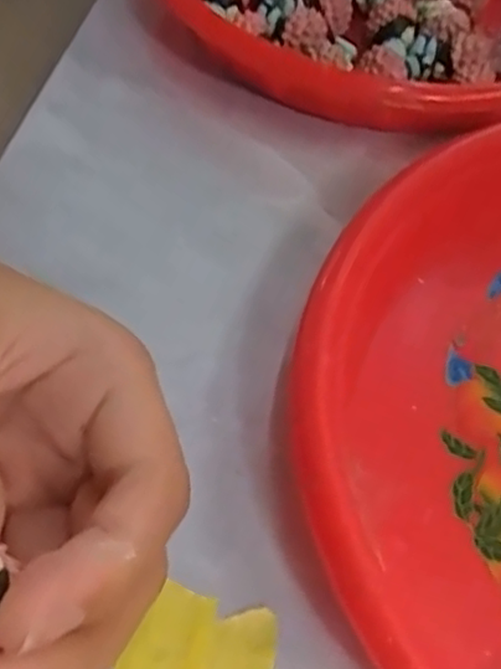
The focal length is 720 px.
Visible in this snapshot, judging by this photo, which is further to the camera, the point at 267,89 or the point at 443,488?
the point at 267,89

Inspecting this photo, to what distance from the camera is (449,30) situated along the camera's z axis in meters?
0.29

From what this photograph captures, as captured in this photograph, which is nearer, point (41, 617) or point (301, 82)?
point (41, 617)

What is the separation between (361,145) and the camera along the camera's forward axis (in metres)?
0.28

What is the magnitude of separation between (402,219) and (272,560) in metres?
0.10

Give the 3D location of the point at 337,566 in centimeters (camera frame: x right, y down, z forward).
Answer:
(1.8, 4.8, 14.5)

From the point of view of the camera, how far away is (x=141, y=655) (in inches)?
6.22

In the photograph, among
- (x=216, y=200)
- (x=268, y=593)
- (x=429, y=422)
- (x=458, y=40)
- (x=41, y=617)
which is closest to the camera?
(x=41, y=617)

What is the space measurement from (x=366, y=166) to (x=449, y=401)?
0.12 meters

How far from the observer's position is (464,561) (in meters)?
0.17

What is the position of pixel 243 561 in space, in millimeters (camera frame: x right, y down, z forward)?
(-2, 56, 171)

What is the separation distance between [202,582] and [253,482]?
0.097 ft

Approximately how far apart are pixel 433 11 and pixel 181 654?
257 millimetres

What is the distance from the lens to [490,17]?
0.32 meters

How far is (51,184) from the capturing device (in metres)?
0.26

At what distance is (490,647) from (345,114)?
191 mm

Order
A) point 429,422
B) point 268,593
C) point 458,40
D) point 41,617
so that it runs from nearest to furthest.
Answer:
point 41,617 < point 268,593 < point 429,422 < point 458,40

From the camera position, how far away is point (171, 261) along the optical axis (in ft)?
0.81

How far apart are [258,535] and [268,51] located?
0.17 meters

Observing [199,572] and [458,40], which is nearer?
[199,572]

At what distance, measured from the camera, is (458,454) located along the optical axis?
0.19 m

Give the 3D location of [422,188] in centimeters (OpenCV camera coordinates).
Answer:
(5.0, -4.2, 21.2)

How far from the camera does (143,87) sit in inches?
11.34
